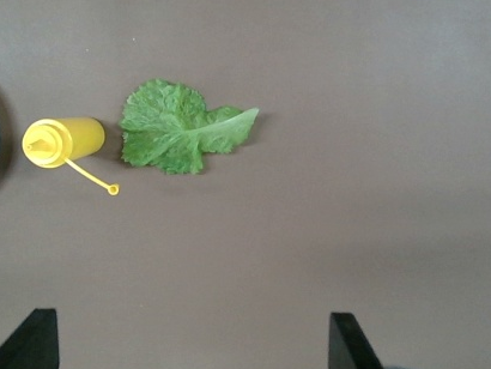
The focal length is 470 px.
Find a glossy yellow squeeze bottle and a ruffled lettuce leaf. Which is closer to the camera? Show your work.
Glossy yellow squeeze bottle: at (65, 143), depth ≈ 44.4 cm
Ruffled lettuce leaf: at (177, 126), depth ≈ 56.2 cm
Depths: 44.4 < 56.2
Closer: glossy yellow squeeze bottle
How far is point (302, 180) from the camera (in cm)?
59.5
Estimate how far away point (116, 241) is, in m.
0.601
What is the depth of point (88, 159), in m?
0.589
